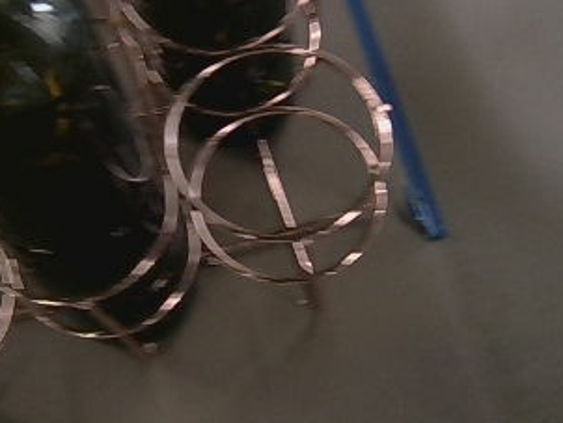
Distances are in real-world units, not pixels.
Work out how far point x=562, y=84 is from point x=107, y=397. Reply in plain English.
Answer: 0.290 m or so.
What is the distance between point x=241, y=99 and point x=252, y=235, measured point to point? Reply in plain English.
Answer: Best guess: 0.071 m.
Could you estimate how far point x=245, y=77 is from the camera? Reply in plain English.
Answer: About 0.433 m from the camera.
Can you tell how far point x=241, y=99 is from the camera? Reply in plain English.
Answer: Looks like 0.447 m.
